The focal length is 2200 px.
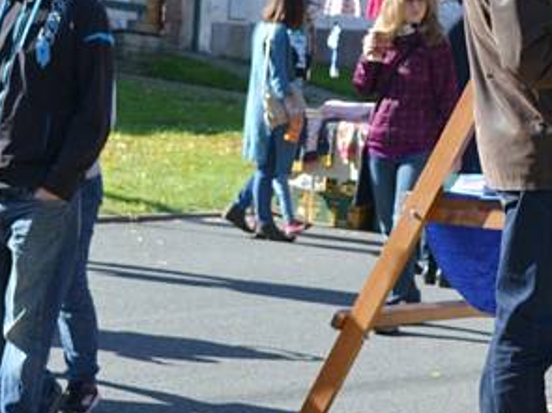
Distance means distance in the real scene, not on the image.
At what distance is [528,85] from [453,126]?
973mm

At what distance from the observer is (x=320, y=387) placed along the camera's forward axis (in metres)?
7.89

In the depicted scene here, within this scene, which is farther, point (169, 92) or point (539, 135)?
point (169, 92)

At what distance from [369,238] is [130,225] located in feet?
6.37

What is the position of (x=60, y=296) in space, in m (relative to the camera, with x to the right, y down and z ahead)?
(-0.71, 0.29, 7.29)

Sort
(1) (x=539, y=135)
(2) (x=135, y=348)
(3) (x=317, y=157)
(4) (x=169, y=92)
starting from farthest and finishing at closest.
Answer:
(4) (x=169, y=92), (3) (x=317, y=157), (2) (x=135, y=348), (1) (x=539, y=135)

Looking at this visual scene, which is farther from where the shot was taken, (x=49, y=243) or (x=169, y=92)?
(x=169, y=92)

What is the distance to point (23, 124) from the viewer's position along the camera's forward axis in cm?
714

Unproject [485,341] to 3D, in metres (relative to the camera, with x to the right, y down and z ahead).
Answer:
(1.13, 0.73, 11.85)

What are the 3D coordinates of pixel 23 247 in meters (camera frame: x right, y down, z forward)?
(-0.82, 0.13, 7.19)

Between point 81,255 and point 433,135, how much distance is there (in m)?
4.53

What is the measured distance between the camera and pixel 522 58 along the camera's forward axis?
6.41 m

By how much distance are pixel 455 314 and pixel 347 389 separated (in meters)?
1.67

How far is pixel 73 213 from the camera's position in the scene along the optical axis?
7.33 metres

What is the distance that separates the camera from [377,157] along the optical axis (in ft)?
42.1

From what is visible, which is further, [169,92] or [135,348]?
[169,92]

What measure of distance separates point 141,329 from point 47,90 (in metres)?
4.49

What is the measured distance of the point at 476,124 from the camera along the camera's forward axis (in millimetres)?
6924

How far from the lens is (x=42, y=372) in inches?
289

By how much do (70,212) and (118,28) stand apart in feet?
93.9

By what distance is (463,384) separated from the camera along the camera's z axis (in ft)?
33.9

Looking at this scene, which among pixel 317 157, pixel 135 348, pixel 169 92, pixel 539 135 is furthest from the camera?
pixel 169 92

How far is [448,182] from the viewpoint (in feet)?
26.6
